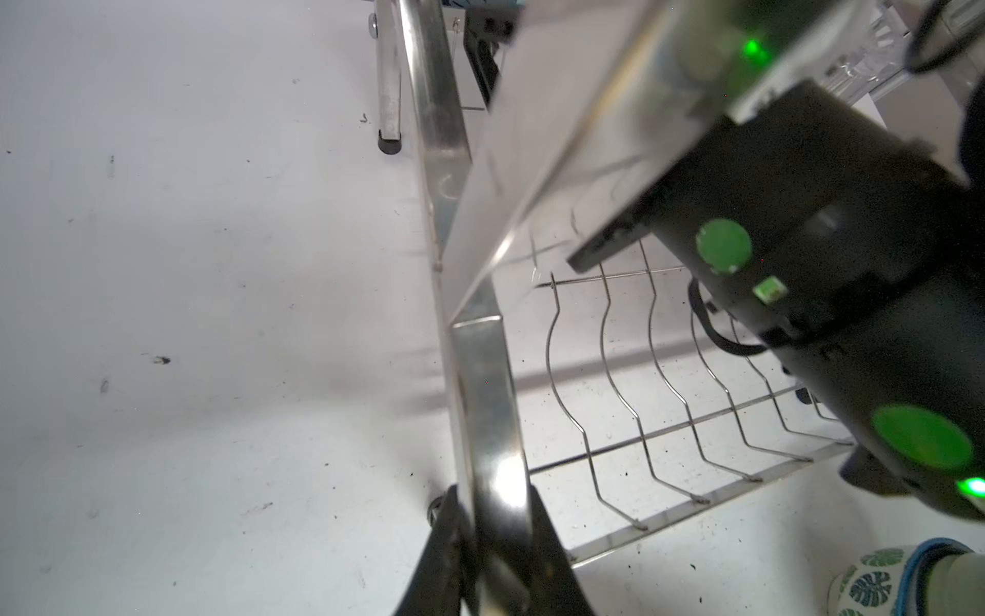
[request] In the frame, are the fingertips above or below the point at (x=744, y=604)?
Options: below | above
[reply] above
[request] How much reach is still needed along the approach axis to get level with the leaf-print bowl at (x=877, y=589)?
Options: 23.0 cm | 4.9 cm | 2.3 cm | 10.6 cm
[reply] 4.9 cm
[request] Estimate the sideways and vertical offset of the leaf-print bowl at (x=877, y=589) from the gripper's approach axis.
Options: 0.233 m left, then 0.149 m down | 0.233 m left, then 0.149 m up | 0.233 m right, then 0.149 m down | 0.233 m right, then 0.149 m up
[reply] 0.233 m right, then 0.149 m down
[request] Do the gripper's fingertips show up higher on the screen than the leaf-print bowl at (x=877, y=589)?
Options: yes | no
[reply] yes
